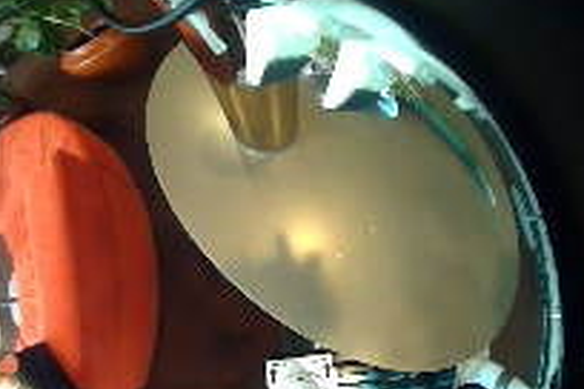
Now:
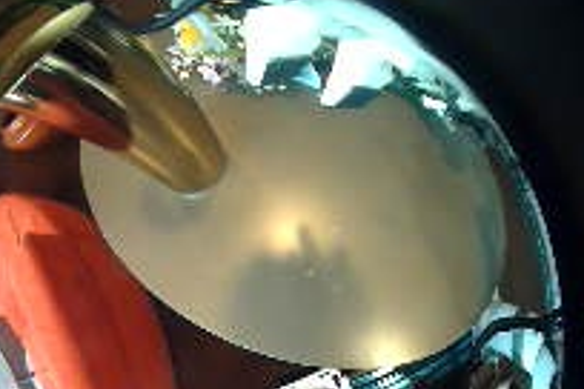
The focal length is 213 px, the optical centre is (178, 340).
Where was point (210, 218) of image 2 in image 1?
[265, 179]
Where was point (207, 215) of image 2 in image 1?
[263, 176]
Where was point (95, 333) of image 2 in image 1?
[96, 266]
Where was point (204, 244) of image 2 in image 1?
[252, 199]
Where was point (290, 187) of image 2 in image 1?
[344, 181]
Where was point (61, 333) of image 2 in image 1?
[62, 255]
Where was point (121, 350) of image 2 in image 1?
[116, 292]
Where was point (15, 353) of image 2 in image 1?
[2, 274]
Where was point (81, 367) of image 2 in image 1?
[72, 296]
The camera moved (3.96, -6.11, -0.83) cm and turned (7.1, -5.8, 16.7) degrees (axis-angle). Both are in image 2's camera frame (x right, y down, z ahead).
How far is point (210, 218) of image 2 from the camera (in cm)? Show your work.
In image 1: (265, 179)
Lens distortion: too large to triangulate
Estimated depth ≈ 28.6 cm
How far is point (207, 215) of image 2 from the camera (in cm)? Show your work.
In image 1: (263, 176)
Lens distortion: too large to triangulate
Estimated depth ≈ 28.7 cm
